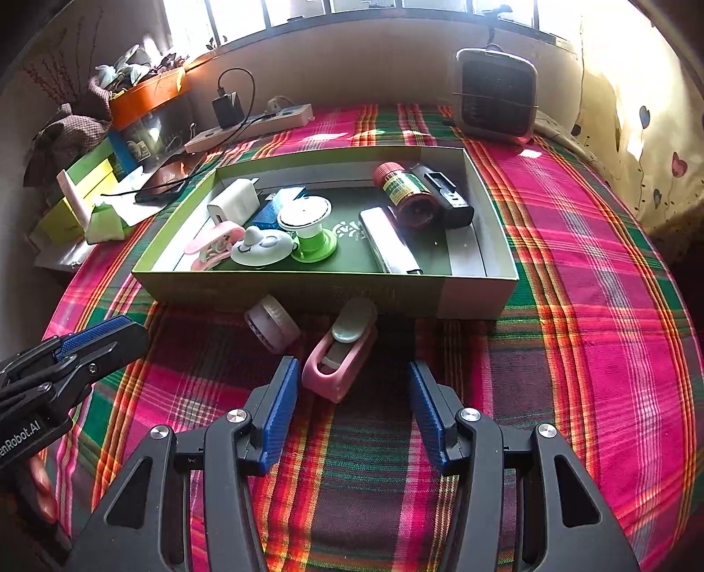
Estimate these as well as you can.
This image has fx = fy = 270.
How far does the spot at (341, 90) lie from the point of view of this shot (cm)? Digits only.
Answer:
44.8
how far away is the green tray at (308, 288) from the camera in this shot
Answer in cm. Digits only.
Answer:
13.3
Straight-line distance, the green tray at (308, 288) to the spot at (163, 147) (cm)? Digits only.
Answer:
64.7
What depth would a depth sensor at the camera report for the spot at (213, 96) (cm)? Digits only.
Answer:
47.4
